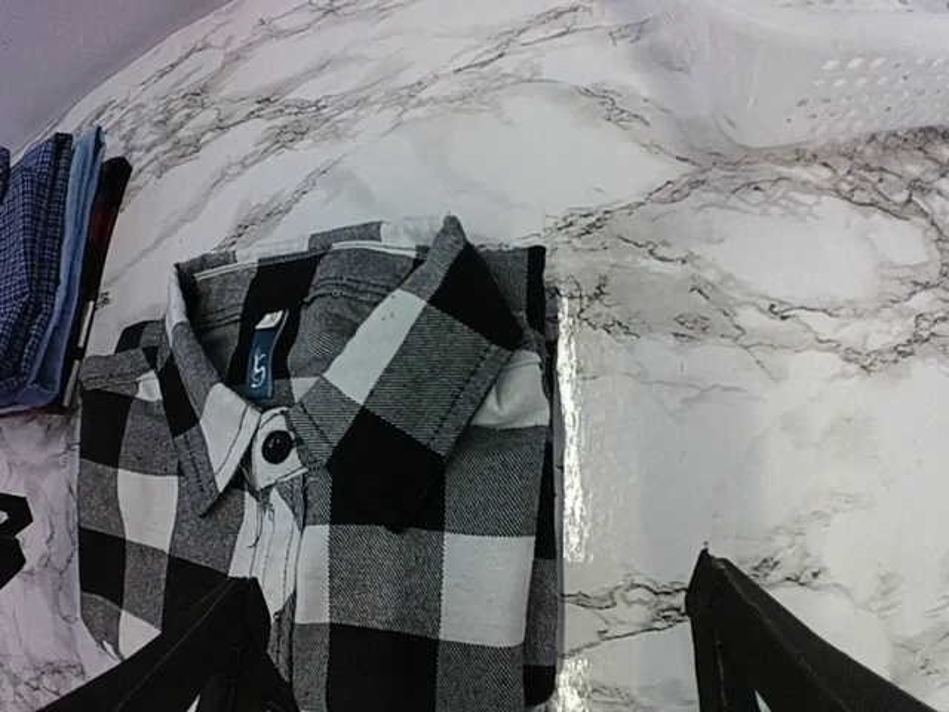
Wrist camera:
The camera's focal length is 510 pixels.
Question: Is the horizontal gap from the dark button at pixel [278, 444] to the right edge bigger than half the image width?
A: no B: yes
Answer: B

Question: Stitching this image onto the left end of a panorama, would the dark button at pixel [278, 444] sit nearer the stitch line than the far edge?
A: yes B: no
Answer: B

